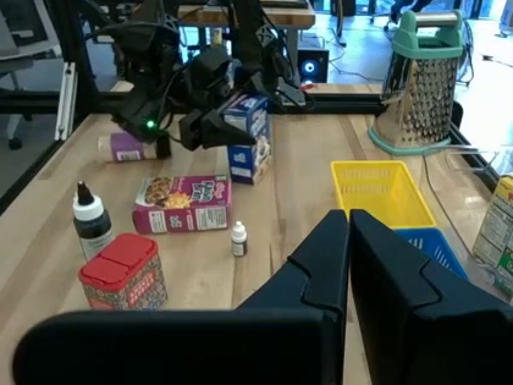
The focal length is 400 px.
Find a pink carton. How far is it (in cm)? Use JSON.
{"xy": [182, 203], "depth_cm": 51.2}
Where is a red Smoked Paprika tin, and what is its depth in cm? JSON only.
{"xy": [122, 280], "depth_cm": 35.4}
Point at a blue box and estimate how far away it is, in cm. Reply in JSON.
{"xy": [244, 114], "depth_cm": 59.2}
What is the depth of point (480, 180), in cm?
67.8
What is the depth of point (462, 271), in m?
0.422
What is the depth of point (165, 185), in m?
0.542
